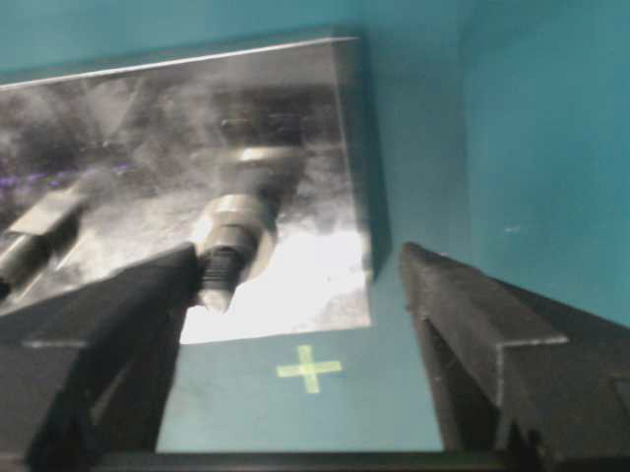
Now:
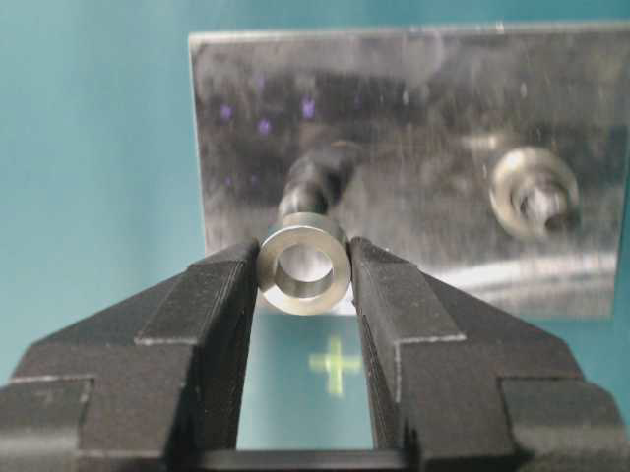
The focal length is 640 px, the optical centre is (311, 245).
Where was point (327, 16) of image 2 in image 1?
[22, 52]
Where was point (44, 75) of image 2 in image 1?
out of view
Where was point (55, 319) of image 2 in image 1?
out of view
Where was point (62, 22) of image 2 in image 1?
out of view
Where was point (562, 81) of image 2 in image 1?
[263, 109]
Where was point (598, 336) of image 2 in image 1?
[389, 333]
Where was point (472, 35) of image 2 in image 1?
[155, 72]
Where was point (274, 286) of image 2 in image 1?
moved
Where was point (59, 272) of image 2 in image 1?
out of view
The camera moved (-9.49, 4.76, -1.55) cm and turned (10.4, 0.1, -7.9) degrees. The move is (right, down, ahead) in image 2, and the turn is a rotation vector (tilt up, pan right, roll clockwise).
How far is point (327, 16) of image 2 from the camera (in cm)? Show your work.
Match in image 1: (22, 52)
Lens distortion: small
With the camera's turn undone = (22, 52) rotated by (-10.4, -0.1, 7.9) degrees = (53, 137)
Parallax in x = 53 - 327 = -274 px
Pixels from centre = 53 - 311 = -258 px
Depth = (focal length · move right - pixels from centre · move ahead) / parallax = (640 · (-9.49) - (-258) · (-1.55)) / (-274) = (-6073.6 - 399.9) / (-274) = -6473.5 / (-274) = 23.6 cm
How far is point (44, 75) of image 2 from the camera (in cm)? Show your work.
Match in image 1: out of view, so can't triangulate
Estimated depth ≈ 25.5 cm
